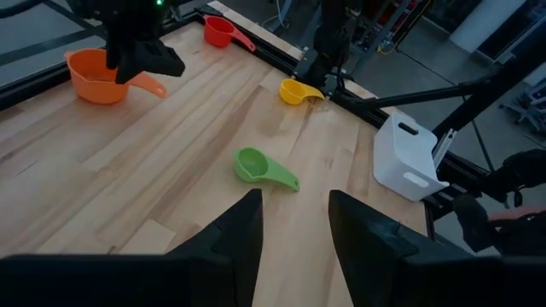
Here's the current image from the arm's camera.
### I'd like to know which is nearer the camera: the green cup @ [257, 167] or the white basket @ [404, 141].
the green cup

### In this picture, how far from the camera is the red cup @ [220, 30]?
28.1 inches

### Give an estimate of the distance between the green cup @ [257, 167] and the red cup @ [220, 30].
17.2 inches

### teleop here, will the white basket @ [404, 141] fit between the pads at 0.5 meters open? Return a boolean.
true

